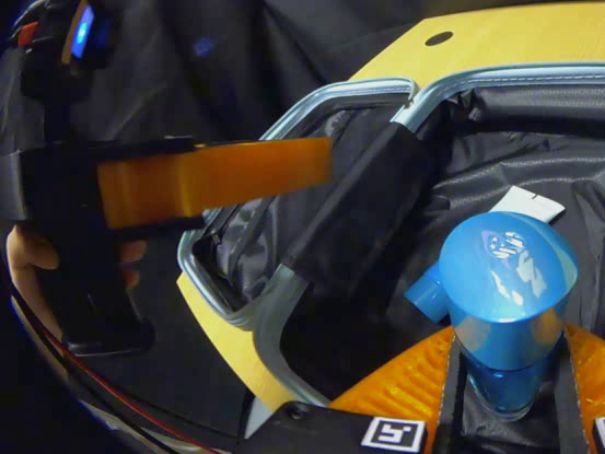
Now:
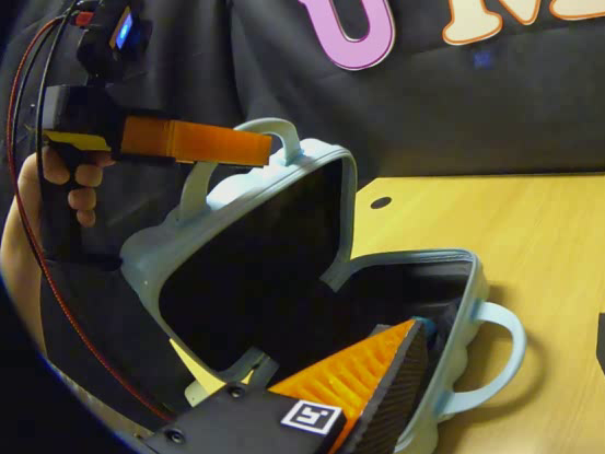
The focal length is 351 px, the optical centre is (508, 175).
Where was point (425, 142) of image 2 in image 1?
out of view
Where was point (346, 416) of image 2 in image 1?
on the gripper
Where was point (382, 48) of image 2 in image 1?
out of view
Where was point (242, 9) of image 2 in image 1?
out of view
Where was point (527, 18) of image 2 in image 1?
out of view
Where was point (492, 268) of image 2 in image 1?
out of view
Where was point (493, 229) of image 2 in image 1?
out of view
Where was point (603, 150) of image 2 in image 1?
out of view
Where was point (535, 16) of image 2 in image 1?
out of view
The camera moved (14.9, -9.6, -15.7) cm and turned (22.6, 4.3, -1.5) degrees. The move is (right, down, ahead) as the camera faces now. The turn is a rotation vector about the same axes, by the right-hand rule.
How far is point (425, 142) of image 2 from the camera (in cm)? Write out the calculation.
Match in image 1: out of view, so can't triangulate
Depth by eye ≈ 80.7 cm
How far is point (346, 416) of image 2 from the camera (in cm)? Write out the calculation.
Match in image 1: it moves with the camera, so can't triangulate
Depth by eye ≈ 6.8 cm
